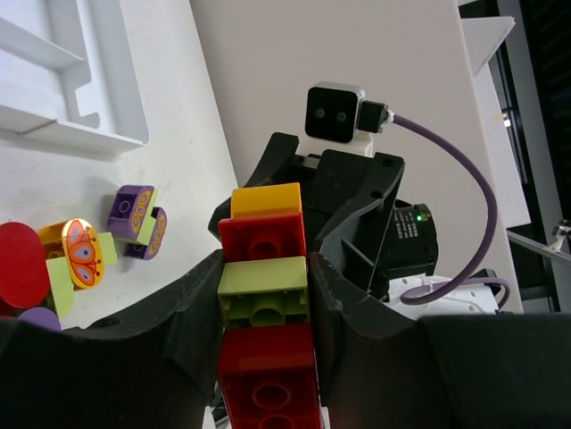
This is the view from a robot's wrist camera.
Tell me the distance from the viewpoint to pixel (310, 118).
11.3 inches.
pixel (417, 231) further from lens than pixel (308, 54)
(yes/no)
No.
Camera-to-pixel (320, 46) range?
30.1 inches.
